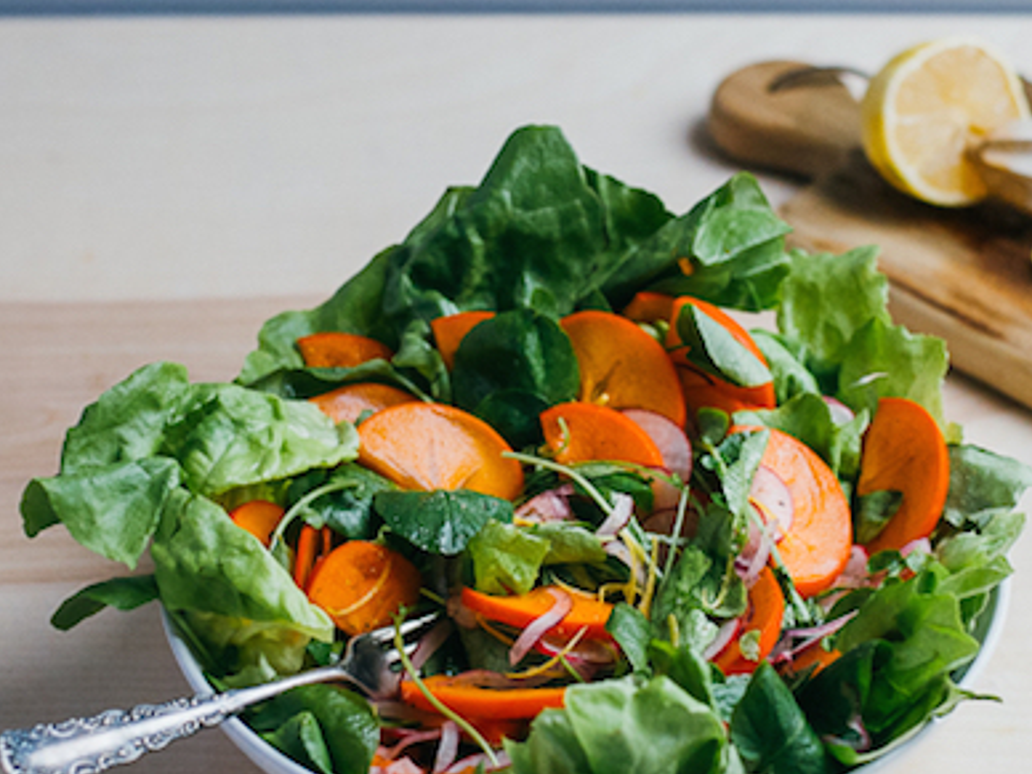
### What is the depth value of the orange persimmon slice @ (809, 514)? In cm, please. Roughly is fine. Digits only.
63

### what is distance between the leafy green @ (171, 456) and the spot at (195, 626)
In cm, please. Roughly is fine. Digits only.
6

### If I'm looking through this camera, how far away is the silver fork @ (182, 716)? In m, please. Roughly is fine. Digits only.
0.55

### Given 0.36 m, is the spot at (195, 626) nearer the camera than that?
nope

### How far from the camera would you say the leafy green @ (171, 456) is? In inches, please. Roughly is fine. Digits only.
24

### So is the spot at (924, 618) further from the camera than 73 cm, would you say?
nope

